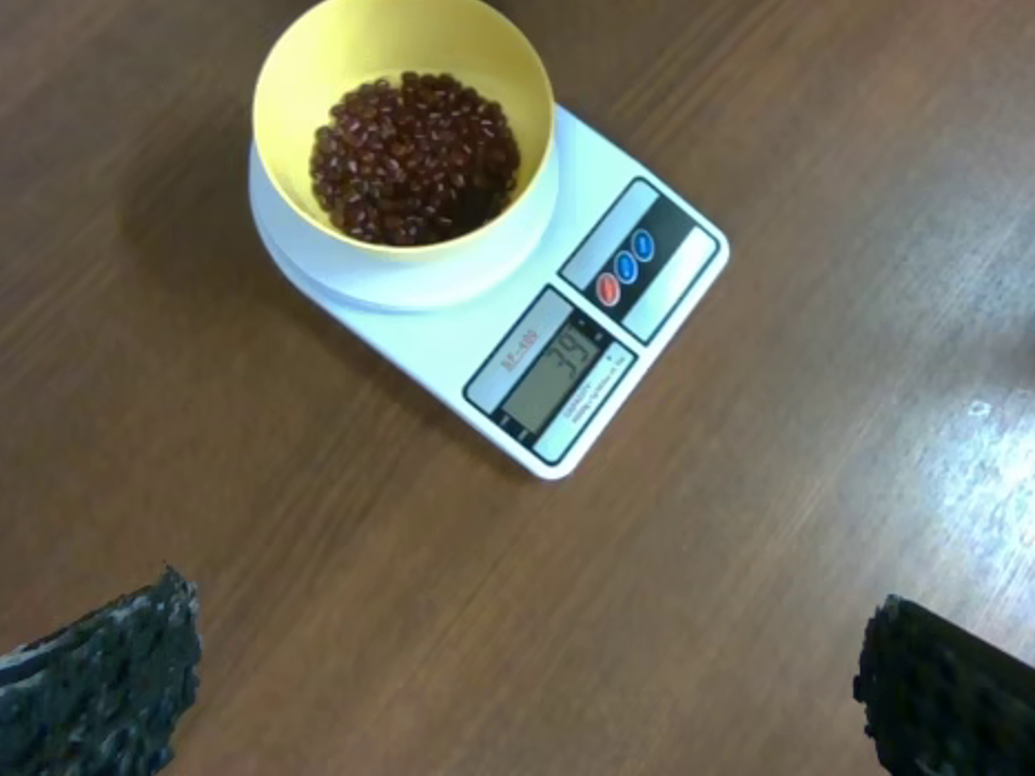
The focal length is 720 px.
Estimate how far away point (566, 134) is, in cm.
35.9
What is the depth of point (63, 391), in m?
0.337
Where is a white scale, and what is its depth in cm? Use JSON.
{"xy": [528, 322], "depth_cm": 33.8}
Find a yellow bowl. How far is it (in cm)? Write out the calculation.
Pixel: (391, 29)
Edges: (270, 51), (532, 182)
Size in the image = √((532 - 270)² + (182 - 51)²) = 293 px
True size ≈ 11.8 cm
Distance = focal length × true size / size in the image = 720 × 11.8 / 293 = 29.0 cm
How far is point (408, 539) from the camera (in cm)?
33.4
